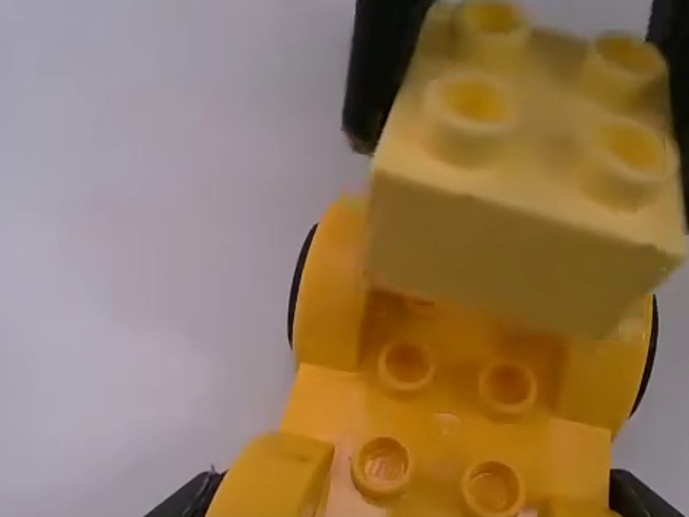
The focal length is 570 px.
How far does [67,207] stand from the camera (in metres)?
0.141

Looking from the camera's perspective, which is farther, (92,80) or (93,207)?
(92,80)

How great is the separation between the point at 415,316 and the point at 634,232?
0.141 ft

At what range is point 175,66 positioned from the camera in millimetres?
170

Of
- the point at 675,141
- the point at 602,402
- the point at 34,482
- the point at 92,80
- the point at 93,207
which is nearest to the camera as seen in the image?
the point at 675,141

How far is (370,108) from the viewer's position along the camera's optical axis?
0.065 meters

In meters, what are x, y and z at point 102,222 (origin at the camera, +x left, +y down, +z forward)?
(0.056, -0.008, 0.138)

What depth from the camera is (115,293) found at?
0.127m

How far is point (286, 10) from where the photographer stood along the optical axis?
0.606 ft

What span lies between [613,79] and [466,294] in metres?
0.030

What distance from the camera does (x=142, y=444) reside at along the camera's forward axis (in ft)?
0.351

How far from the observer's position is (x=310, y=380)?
88 mm

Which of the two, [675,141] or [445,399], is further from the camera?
[445,399]

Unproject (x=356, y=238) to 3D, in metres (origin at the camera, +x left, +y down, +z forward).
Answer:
(-0.002, -0.003, 0.089)

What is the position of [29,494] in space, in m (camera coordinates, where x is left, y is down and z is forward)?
(0.056, 0.042, 0.103)

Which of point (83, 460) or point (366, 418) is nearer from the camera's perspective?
point (366, 418)

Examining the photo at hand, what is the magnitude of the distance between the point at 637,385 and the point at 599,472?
1.4 cm

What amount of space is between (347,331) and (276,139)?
0.080 meters

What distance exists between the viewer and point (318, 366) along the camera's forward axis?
0.292ft

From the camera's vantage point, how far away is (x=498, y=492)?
0.249 feet

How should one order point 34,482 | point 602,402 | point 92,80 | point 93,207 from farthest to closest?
1. point 92,80
2. point 93,207
3. point 34,482
4. point 602,402

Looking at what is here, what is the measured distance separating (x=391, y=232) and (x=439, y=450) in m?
0.036

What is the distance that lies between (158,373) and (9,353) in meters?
0.031
